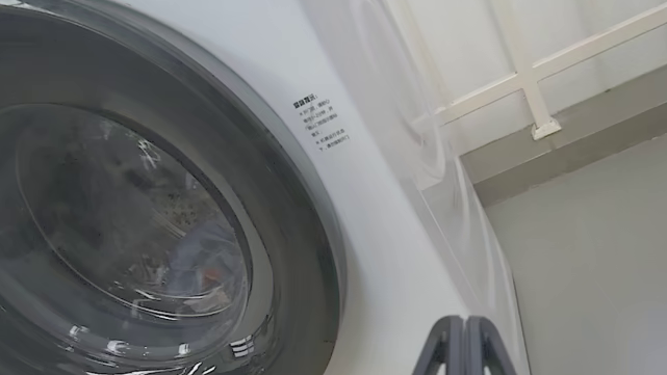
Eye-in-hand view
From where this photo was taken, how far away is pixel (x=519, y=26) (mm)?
In this image, the depth of pixel (x=519, y=26) is roughly 1049 millimeters.
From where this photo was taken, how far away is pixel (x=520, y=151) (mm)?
In this image, the depth of pixel (x=520, y=151) is roughly 1051 millimeters.
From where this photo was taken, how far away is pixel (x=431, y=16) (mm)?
In this image, the depth of pixel (x=431, y=16) is roughly 1069 millimeters.
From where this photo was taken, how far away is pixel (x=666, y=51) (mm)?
In this image, the depth of pixel (x=666, y=51) is roughly 1035 millimeters.
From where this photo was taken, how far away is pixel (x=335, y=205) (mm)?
In this image, the depth of pixel (x=335, y=205) is roughly 446 millimeters.
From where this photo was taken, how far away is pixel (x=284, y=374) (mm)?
In this image, the depth of pixel (x=284, y=374) is roughly 485 millimeters.
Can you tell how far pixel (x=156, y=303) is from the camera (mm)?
The camera is separated from pixel (x=156, y=303) by 658 millimeters.
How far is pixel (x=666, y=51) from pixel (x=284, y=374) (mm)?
The 3D distance between pixel (x=666, y=51) and pixel (x=284, y=374) comes to 1066 millimeters.
